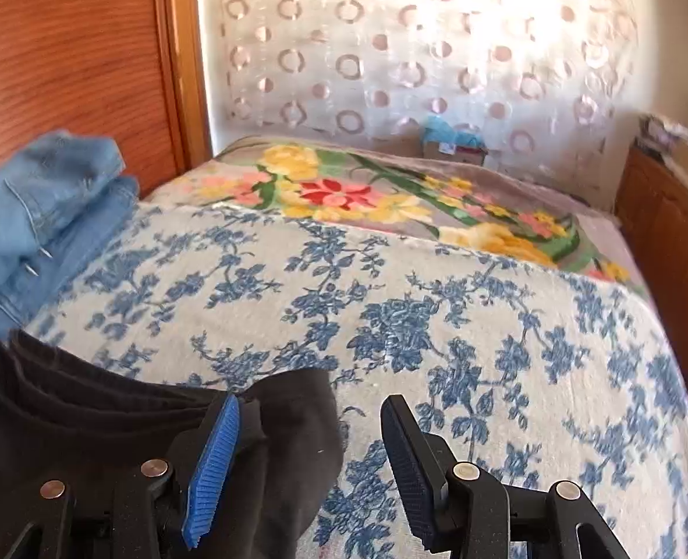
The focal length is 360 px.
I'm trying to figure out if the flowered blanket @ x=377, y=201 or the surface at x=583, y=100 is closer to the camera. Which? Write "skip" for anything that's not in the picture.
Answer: When the flowered blanket @ x=377, y=201 and the surface at x=583, y=100 are compared by distance to the camera, the closer is the flowered blanket @ x=377, y=201.
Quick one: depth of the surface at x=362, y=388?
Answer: Measured from the camera, the surface at x=362, y=388 is 18.5 cm away.
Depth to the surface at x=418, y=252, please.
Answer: From the look of it, the surface at x=418, y=252 is 28.6 cm from the camera.
